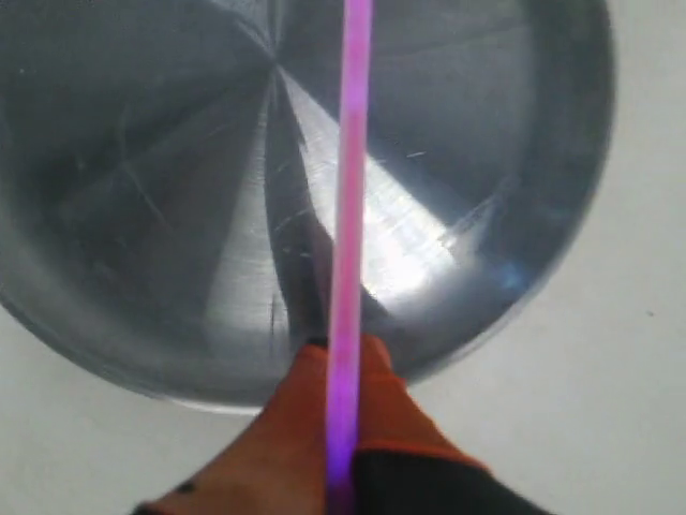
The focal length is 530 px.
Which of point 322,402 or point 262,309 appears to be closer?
point 322,402

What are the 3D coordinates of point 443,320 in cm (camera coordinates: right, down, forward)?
(3.9, 3.3, 20.4)

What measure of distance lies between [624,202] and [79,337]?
0.701 feet

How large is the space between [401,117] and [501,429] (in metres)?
0.13

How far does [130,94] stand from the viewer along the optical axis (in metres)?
0.21

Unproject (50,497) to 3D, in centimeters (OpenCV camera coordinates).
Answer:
(-10.8, 9.7, 19.8)

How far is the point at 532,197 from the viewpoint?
0.684ft

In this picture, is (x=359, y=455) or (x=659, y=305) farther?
(x=659, y=305)

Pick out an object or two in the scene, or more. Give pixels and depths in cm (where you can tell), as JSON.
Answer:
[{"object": "plate", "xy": [138, 216], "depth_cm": 20.5}, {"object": "thin pink stick", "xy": [348, 216]}]

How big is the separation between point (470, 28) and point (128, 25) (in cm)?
13.5

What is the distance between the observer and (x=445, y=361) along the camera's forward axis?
20.1cm

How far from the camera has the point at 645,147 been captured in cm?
21.4

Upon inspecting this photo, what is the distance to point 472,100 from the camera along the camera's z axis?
21.2 cm

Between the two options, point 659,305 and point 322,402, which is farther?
point 659,305

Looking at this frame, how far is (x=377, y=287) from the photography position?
205 millimetres

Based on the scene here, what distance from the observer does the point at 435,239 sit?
207 millimetres

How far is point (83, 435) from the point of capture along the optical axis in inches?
7.84

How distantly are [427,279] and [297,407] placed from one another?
0.421 ft
